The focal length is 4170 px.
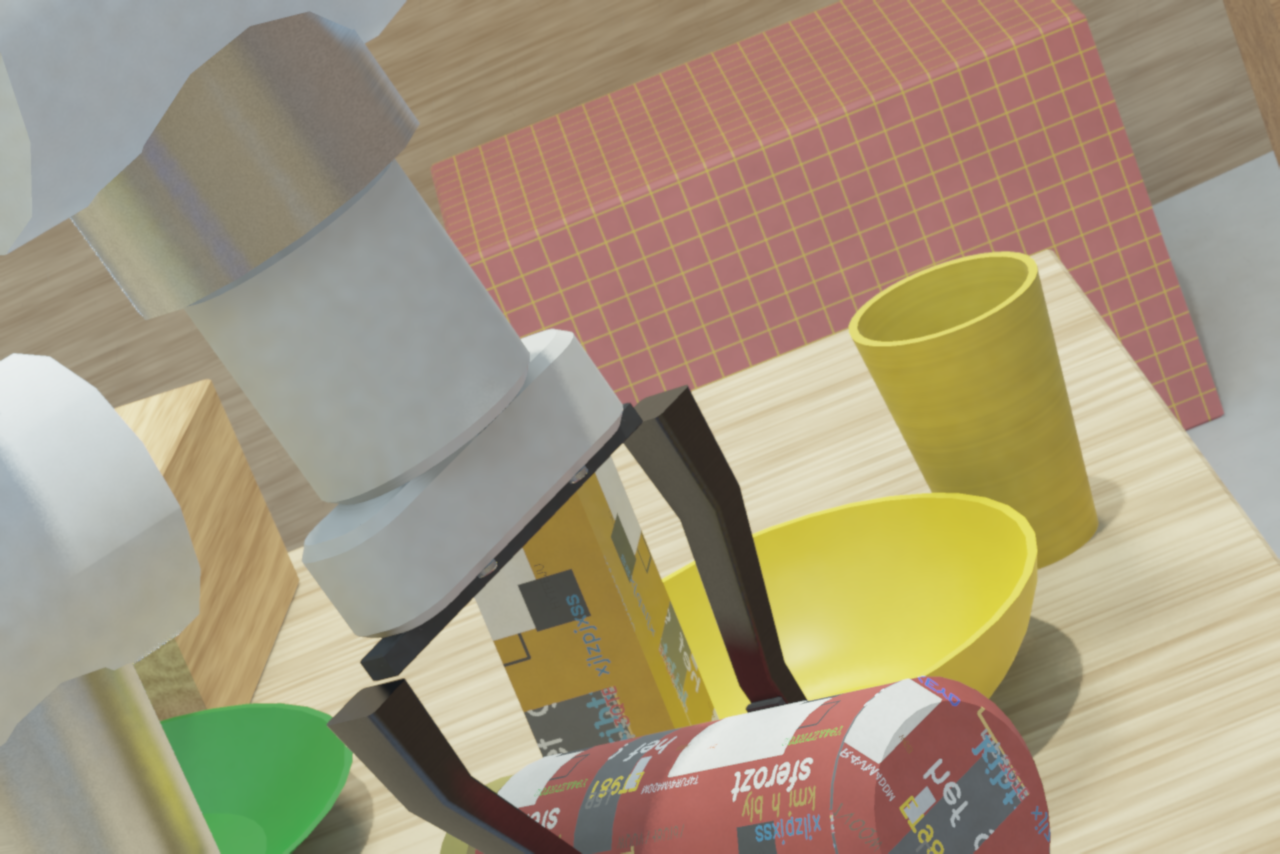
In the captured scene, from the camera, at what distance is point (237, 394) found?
4191 millimetres

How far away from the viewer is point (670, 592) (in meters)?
1.38

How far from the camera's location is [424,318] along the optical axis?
86.2 centimetres

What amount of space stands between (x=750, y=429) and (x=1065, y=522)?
0.24 m

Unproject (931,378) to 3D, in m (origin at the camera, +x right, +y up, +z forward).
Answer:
(0.096, 0.016, 1.368)

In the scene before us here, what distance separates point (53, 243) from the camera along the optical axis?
13.466 ft

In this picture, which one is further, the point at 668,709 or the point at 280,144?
the point at 668,709

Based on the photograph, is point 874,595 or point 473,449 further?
point 874,595

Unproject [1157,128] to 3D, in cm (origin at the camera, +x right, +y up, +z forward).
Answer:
(54.1, 31.2, 435.9)

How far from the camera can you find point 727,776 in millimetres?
882

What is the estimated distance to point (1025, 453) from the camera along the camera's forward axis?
4.533ft

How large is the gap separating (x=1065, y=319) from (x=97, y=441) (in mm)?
546

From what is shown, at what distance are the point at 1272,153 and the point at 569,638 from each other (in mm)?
3328

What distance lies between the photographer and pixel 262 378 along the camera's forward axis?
2.842 feet

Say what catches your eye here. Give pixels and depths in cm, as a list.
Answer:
- cup (982, 391): 136.9 cm

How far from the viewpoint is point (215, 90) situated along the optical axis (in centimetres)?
83.4

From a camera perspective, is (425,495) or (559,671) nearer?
(425,495)

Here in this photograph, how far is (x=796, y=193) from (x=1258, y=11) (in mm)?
857
